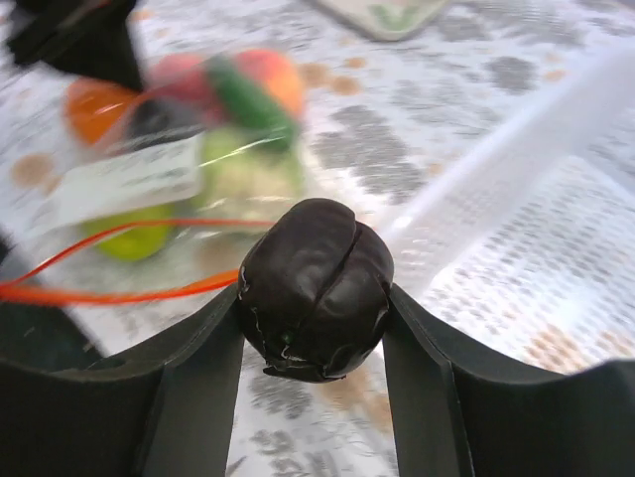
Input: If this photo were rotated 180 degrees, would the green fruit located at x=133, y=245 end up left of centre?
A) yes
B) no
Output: B
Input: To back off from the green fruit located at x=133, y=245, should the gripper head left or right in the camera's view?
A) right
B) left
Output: A
